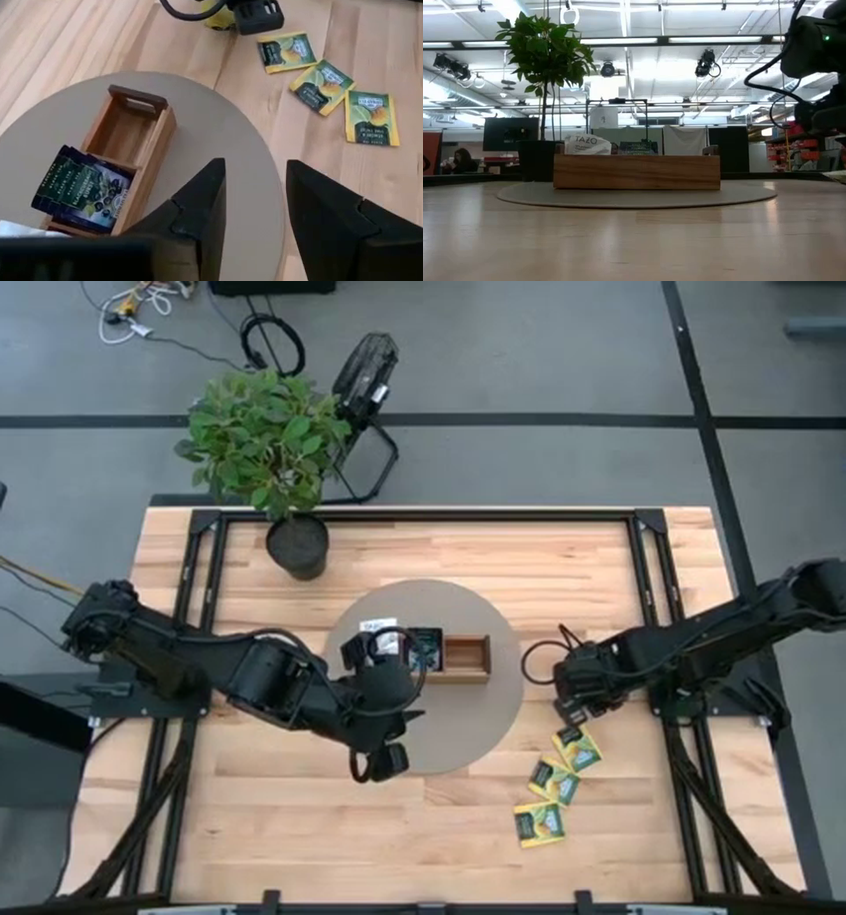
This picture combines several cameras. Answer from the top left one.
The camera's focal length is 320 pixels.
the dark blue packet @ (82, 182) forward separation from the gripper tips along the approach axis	189 millimeters
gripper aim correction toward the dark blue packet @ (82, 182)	159 millimeters to the left / 116 millimeters down
